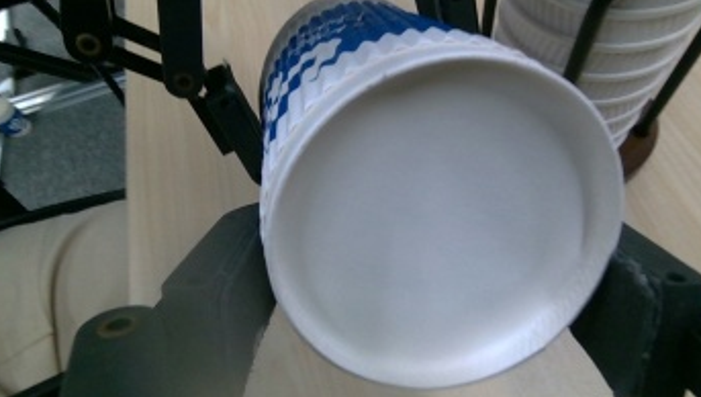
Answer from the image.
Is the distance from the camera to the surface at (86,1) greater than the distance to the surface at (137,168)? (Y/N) N.
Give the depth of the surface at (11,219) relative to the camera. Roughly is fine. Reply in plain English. Roughly 18 in.
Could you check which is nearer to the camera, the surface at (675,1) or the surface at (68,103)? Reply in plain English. Pretty sure it's the surface at (675,1).
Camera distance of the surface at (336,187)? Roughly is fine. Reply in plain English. About 3 in.
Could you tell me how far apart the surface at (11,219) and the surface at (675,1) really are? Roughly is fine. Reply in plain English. Around 22 in.
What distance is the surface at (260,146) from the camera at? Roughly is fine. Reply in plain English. Roughly 5 in.
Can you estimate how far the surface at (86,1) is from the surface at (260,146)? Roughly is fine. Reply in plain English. ~2 in
